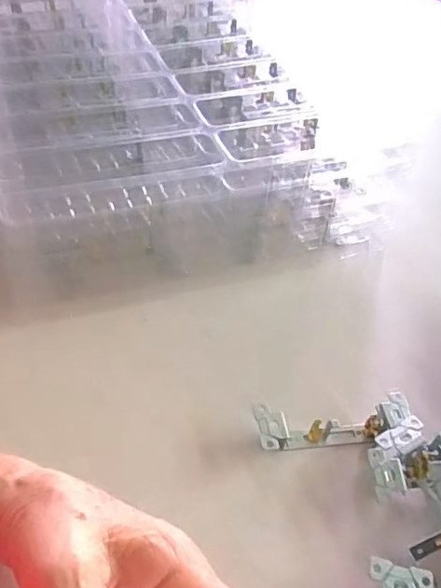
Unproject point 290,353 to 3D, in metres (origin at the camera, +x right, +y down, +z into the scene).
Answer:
(0.056, 0.048, 0.436)

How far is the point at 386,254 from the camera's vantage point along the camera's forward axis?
1.690ft

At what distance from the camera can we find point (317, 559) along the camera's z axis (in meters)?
0.32

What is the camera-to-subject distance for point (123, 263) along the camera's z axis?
434 mm

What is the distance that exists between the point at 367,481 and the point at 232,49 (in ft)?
1.49

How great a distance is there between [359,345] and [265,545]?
185 mm

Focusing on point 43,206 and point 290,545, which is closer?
point 290,545

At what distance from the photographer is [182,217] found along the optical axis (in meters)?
0.42

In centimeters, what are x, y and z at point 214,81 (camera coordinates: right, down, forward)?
(-0.6, -20.7, 53.0)

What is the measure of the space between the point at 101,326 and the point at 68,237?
0.08 metres

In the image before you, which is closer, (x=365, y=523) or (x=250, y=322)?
(x=365, y=523)

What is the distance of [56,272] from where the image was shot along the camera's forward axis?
41.5 centimetres

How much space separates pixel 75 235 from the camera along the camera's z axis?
39.8 centimetres

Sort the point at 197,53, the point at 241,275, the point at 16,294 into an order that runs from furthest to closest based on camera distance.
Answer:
the point at 197,53, the point at 241,275, the point at 16,294

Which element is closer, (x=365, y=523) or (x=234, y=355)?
(x=365, y=523)

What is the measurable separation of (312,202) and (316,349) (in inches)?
5.03

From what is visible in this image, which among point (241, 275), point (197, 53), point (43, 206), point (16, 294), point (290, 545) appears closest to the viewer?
point (290, 545)

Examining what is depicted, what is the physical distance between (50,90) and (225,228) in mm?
214

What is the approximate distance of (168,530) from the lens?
23.8 cm

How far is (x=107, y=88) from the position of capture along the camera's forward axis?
493 mm

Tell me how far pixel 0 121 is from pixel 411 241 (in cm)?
39.6

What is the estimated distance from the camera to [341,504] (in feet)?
1.11

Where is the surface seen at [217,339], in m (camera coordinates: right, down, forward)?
(-0.002, 0.037, 0.436)
